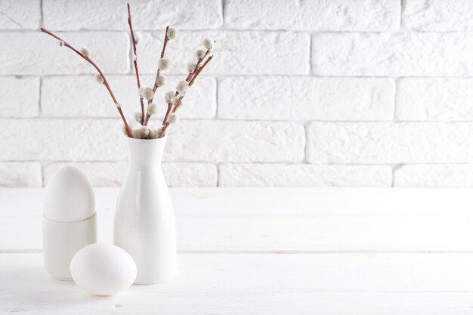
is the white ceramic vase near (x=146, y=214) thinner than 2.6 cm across nope
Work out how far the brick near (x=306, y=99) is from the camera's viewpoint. 119.3 cm
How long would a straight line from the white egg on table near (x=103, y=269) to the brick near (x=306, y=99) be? 44.4 cm
